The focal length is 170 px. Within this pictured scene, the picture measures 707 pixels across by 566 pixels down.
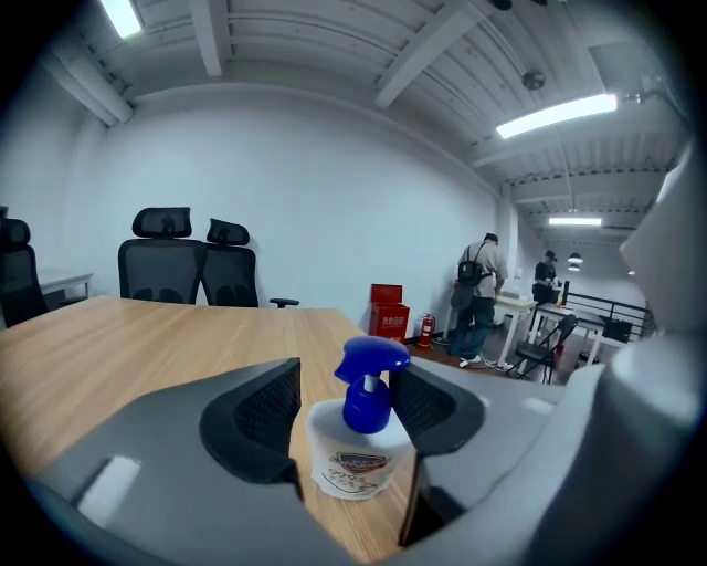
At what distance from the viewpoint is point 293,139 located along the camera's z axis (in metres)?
1.051

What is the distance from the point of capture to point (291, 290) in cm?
124.6

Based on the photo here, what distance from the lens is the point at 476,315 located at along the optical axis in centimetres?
145.9

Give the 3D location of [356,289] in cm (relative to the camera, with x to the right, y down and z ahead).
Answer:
(5.1, 7.2, 146.5)

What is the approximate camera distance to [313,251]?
1274mm

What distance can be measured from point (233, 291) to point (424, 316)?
69.45 inches

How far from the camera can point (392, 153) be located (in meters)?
1.368

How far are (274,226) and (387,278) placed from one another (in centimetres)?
107.6

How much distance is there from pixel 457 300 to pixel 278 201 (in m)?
1.796

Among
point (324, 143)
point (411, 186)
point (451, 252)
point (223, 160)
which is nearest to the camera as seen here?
point (223, 160)

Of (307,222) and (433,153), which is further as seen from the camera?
(433,153)

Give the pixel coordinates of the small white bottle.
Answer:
(356, 460)

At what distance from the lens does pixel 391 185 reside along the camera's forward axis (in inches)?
56.09

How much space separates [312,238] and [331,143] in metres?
0.845

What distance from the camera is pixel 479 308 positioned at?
1414 mm

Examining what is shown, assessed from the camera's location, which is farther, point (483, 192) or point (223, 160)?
point (483, 192)

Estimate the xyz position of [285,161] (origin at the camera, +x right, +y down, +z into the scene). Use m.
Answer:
(-0.498, -0.917, 1.075)

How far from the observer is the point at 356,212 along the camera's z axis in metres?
1.349
